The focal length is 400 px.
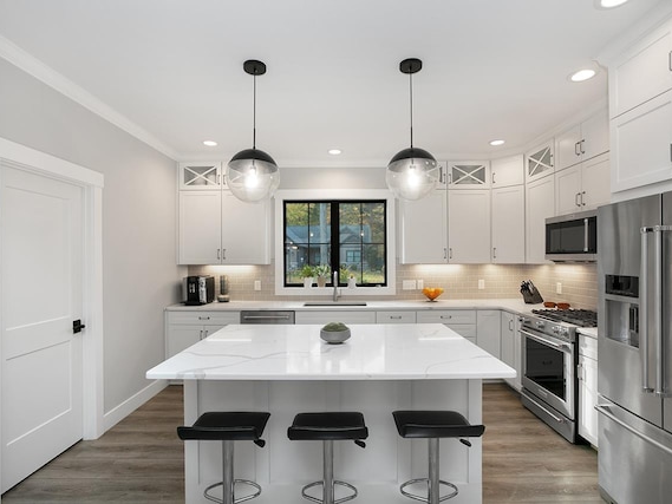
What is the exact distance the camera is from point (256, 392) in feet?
7.41

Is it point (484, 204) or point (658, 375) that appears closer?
point (658, 375)

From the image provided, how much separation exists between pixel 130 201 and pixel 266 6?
2.47 m

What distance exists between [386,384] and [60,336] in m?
2.39

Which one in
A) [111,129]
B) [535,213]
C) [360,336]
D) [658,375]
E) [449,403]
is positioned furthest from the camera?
[535,213]

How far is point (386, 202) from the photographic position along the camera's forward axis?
4.94m

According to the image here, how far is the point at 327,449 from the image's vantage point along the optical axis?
1912 millimetres

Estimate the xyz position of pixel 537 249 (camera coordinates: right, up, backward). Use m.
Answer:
(2.12, 0.02, -4.09)

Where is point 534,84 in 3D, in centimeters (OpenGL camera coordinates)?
(143, 121, -282)

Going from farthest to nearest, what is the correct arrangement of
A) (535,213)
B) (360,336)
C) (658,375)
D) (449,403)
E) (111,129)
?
1. (535,213)
2. (111,129)
3. (360,336)
4. (449,403)
5. (658,375)

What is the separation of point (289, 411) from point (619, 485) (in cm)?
183

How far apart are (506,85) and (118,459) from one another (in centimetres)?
386

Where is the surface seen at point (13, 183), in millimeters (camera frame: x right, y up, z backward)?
(-2007, 426, -2518)

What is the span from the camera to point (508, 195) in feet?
14.9

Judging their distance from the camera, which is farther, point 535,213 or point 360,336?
point 535,213

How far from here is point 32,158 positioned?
8.43ft

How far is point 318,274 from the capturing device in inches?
194

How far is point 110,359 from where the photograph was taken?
340 centimetres

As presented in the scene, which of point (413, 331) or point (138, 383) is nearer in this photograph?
point (413, 331)

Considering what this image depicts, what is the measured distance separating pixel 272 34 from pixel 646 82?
203cm

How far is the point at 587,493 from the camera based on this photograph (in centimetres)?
236

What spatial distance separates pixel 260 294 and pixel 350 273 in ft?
3.82

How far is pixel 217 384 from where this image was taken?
2258 mm
